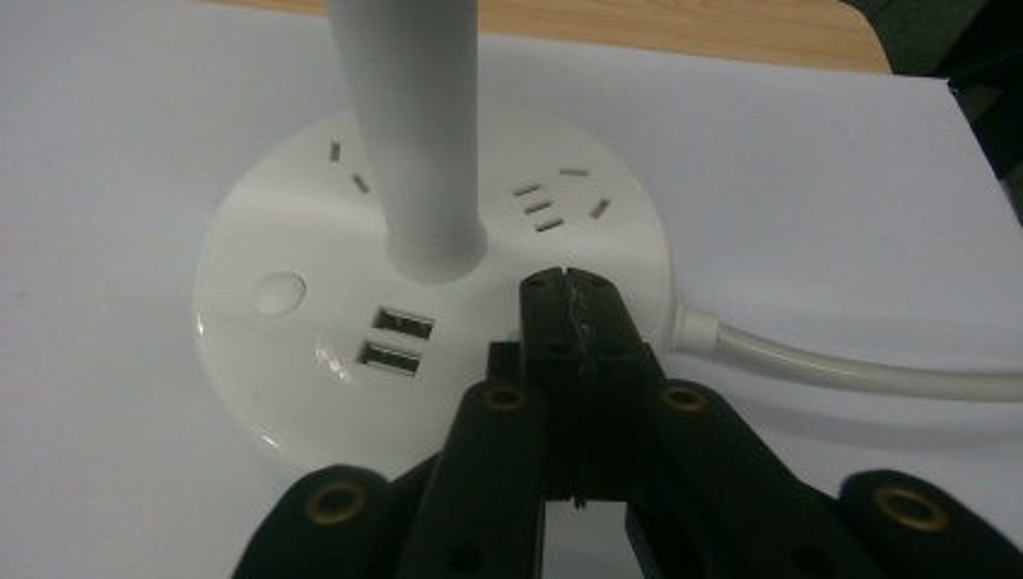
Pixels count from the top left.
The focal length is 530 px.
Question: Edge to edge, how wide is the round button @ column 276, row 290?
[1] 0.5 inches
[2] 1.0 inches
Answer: [1]

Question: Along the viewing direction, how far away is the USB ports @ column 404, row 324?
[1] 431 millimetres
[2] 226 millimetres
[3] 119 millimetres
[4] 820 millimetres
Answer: [3]

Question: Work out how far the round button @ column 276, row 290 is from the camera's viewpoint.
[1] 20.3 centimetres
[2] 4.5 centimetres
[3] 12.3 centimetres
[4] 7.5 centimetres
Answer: [3]

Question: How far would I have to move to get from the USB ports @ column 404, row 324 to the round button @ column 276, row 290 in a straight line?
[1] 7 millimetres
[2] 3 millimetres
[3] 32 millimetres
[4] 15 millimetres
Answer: [3]

